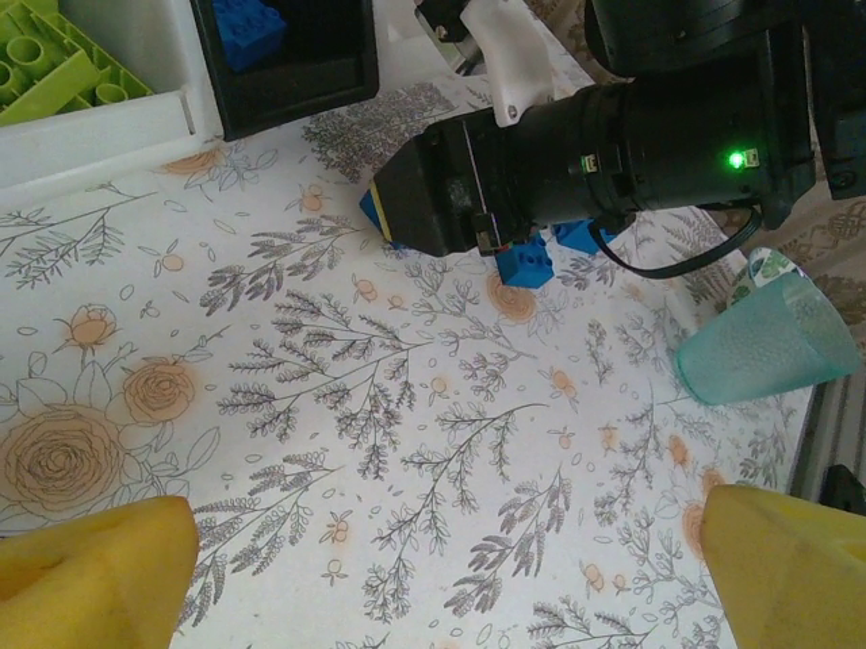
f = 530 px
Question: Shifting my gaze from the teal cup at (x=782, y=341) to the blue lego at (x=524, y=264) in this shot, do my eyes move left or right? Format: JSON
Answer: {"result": "left"}

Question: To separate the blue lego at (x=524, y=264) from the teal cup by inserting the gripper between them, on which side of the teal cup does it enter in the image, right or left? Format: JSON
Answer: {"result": "left"}

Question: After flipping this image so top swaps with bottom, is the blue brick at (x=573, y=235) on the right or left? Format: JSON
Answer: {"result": "right"}

